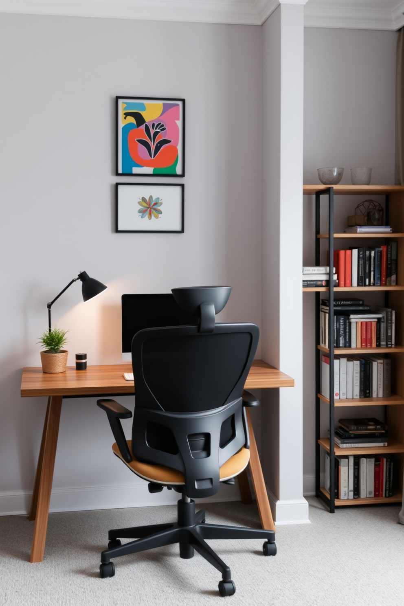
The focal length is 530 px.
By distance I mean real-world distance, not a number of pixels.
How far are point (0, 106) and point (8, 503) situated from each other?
2.12m

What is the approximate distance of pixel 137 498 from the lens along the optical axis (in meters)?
2.98

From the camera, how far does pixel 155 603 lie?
2082 millimetres

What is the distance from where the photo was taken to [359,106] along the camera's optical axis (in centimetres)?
312

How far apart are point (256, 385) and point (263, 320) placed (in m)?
0.63

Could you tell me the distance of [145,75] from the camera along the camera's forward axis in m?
2.90

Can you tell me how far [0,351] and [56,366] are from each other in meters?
0.39

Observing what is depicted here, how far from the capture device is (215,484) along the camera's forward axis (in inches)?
81.3

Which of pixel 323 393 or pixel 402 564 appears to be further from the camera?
pixel 323 393

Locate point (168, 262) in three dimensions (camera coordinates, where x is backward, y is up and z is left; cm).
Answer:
(-298, 23, 19)

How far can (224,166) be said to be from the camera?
301 centimetres

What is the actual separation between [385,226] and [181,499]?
1812mm

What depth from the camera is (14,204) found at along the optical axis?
2822 millimetres

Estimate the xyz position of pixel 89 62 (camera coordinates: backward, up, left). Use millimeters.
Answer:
(-2848, 1287, 600)

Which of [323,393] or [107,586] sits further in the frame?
[323,393]

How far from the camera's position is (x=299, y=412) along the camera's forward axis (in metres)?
2.79

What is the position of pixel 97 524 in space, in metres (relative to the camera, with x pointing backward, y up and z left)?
(-2.76, -1.15, 0.54)

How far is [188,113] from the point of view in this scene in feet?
9.70

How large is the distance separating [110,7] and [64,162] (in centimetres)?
85

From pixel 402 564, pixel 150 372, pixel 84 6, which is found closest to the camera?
pixel 150 372

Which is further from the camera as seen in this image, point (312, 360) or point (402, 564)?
point (312, 360)

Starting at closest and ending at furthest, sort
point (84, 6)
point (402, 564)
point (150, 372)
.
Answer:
point (150, 372) < point (402, 564) < point (84, 6)

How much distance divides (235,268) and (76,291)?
0.90 m
